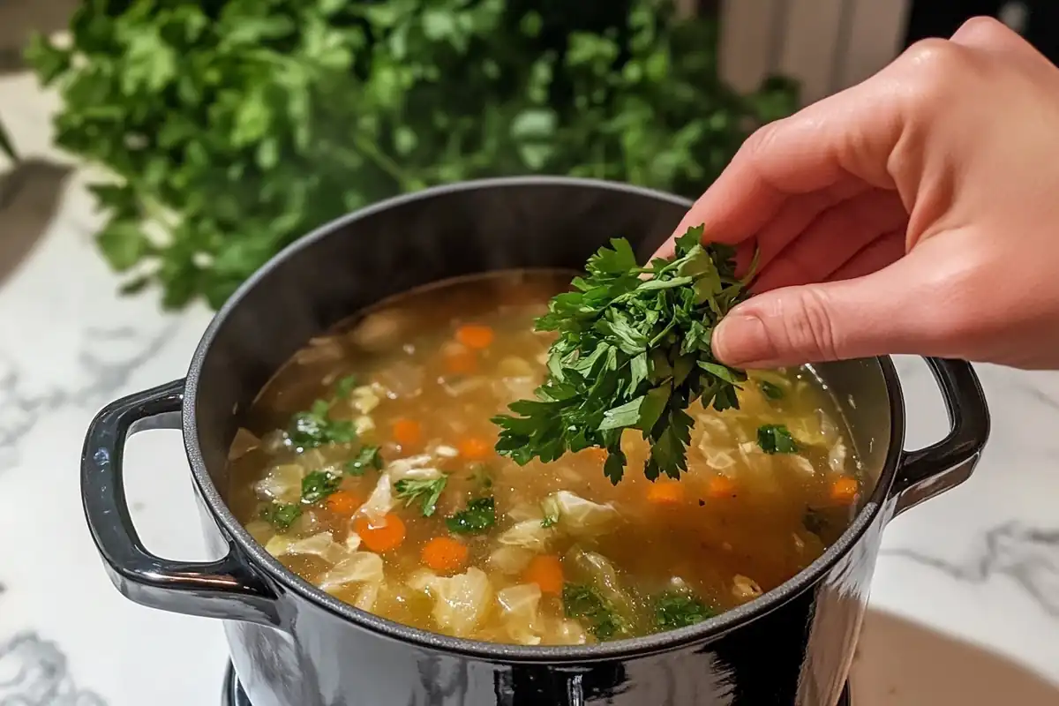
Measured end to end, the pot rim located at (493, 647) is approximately 20.5 centimetres.
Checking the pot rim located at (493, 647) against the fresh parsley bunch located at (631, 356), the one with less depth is the pot rim.
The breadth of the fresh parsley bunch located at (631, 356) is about 7.0 centimetres.
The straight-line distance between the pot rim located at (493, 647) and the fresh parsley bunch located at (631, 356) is 12.3 centimetres.
